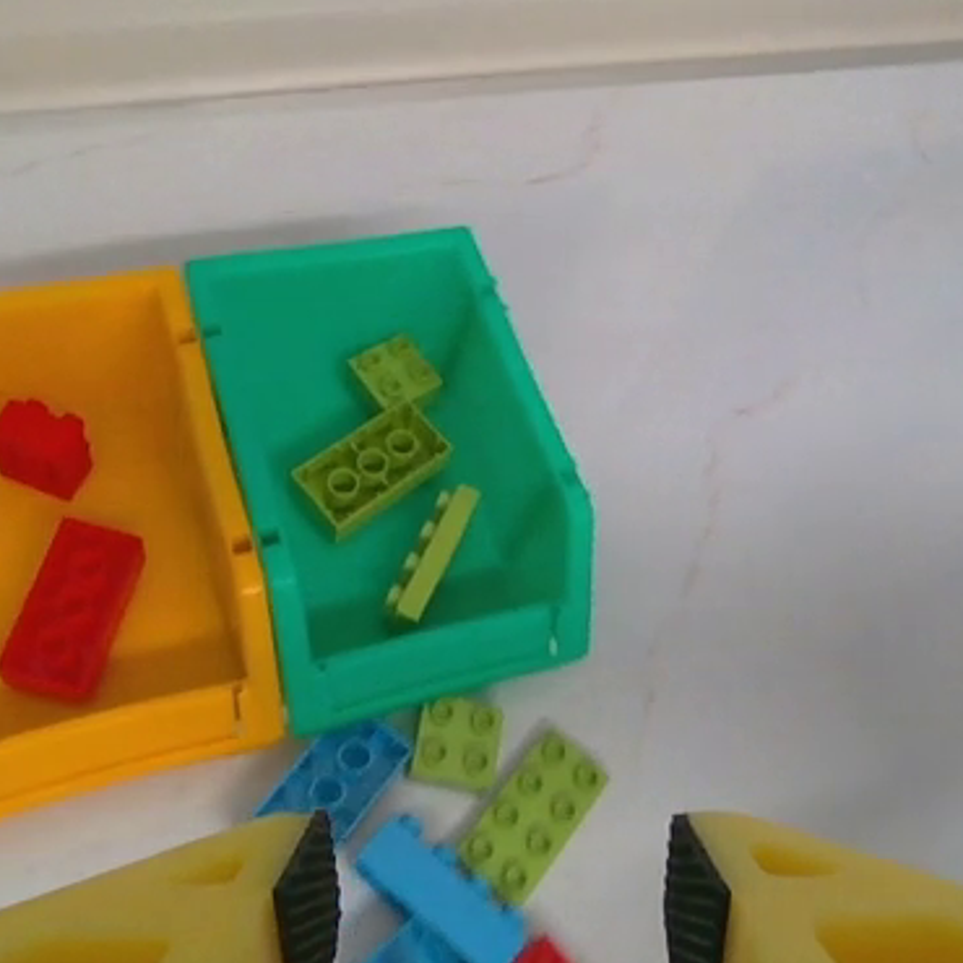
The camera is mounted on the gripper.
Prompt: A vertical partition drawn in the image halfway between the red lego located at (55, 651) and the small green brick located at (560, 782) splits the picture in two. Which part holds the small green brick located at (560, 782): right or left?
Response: Right.

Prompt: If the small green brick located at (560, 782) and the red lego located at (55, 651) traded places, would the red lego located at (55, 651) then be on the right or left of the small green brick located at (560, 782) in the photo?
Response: Right.

